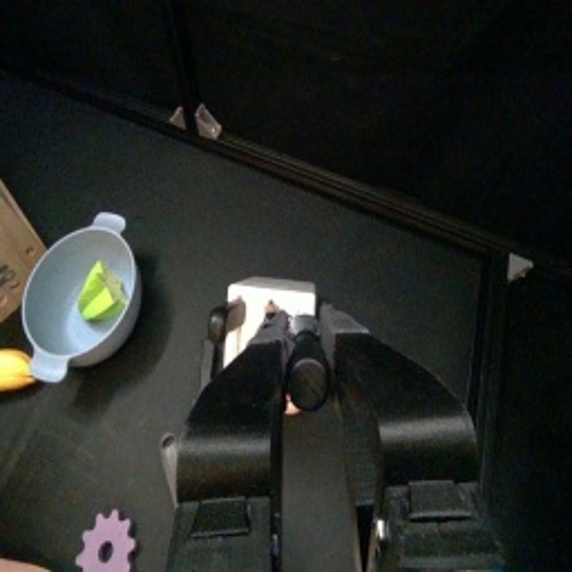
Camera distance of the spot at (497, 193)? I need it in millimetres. approximately 385 mm
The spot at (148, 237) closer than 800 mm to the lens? yes
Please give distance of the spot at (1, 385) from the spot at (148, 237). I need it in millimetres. approximately 202 mm
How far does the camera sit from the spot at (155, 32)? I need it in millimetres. approximately 440 mm
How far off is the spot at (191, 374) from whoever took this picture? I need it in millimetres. approximately 394 mm
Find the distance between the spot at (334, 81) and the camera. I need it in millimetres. approximately 381 mm
